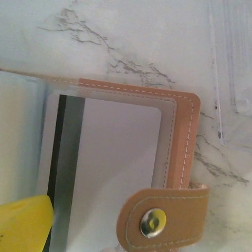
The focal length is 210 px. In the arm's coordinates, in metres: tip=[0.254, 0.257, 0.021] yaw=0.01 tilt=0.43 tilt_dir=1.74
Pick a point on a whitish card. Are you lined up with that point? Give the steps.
Whitish card: pixel (116, 152)
Where the gripper would land: (154, 207)
Error right in the picture ~ -0.016 m
Error up in the picture ~ 0.025 m
Picture right, in the arm's axes = (cos(yaw), sin(yaw)) = (cos(0.01), sin(0.01)) = (1.000, 0.010)
Picture up, in the arm's axes = (-sin(yaw), cos(yaw)) = (-0.010, 1.000)
Move = error right * picture right + error up * picture up = -0.016 * (1.000, 0.010) + 0.025 * (-0.010, 1.000) = (-0.016, 0.025) m
Goal = tip + move = (0.254, 0.257) + (-0.016, 0.025) = (0.238, 0.282) m
Length of the move = sqrt((-0.016)**2 + 0.025**2) = 0.030 m
Lined up (within 0.02 m)? 0.030 >= 0.02, so no
